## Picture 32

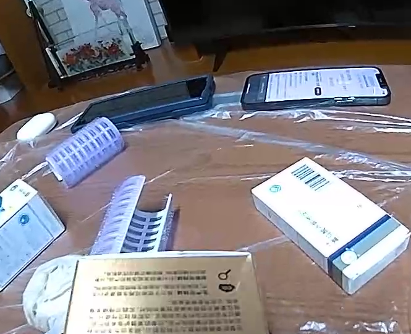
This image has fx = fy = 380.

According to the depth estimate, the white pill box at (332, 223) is 21.0 cm from the camera.
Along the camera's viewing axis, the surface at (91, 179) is 34.8 cm out.
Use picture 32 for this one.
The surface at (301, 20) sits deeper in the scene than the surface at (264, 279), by 98.0 cm.
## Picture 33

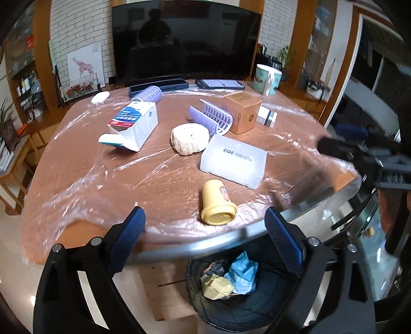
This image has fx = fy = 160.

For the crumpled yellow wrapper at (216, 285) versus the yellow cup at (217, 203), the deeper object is the crumpled yellow wrapper.
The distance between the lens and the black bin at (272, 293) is 26.3 cm.
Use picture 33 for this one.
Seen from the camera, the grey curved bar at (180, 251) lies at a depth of 12.3 cm.
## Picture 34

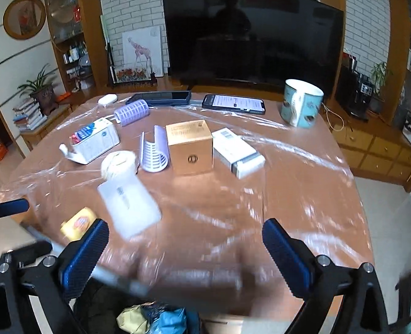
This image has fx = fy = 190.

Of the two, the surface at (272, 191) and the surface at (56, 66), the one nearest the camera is the surface at (272, 191).
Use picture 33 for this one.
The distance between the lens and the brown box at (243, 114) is 23.8 cm.
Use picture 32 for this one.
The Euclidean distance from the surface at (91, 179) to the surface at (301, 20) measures 107.5 cm.
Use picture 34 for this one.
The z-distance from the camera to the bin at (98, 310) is 26.0 cm.
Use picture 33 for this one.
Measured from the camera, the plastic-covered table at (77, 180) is 17.4 cm away.
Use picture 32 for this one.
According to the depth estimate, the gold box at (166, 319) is 9.6 cm from the camera.
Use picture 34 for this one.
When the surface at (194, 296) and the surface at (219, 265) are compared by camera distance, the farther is the surface at (219, 265).
